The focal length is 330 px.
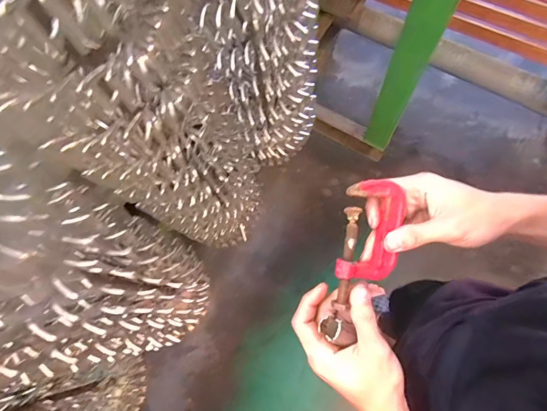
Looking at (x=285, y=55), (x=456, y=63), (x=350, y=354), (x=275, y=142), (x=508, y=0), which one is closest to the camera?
(x=350, y=354)

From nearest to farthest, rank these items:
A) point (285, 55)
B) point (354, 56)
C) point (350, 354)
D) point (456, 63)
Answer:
point (350, 354) → point (285, 55) → point (456, 63) → point (354, 56)

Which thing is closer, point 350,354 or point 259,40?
point 350,354

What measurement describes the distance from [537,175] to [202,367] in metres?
1.653

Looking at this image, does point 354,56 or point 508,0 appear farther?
point 354,56

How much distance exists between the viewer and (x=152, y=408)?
1.330 metres

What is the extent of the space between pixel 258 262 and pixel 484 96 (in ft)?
4.277

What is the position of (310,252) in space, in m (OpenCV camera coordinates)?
(0.151, 0.192, 1.378)

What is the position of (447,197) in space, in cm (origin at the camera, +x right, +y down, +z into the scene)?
(15.8, -0.8, 30.4)

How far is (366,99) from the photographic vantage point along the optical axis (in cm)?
164.4

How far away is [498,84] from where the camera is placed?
137.0cm

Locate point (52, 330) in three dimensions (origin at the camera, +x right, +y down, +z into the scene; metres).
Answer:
(-0.240, 0.136, 0.363)

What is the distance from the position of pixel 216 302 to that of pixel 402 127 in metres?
1.133

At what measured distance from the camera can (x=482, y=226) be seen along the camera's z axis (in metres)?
0.291

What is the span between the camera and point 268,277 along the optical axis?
1424mm

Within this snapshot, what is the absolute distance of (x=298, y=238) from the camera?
138.4 cm

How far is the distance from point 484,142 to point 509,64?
0.353 metres

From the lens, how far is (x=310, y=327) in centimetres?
30.9

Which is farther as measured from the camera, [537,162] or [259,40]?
[537,162]

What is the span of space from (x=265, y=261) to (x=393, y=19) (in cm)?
116.9

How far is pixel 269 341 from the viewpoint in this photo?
4.636ft

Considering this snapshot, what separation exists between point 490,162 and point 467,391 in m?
1.445

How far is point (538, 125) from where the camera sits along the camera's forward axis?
1526mm
